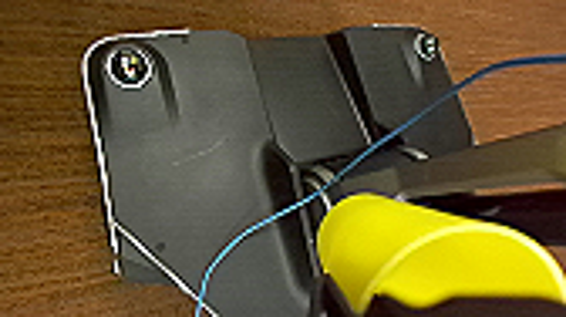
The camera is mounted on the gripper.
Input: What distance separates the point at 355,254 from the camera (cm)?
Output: 14.2 cm.
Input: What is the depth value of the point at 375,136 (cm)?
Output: 52.8 cm.
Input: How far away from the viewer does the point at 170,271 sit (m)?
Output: 0.361 m.
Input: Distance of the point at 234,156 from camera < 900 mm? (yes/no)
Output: Yes.
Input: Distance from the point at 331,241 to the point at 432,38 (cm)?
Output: 58.3 cm.
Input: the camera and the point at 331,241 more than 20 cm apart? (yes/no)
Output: No.
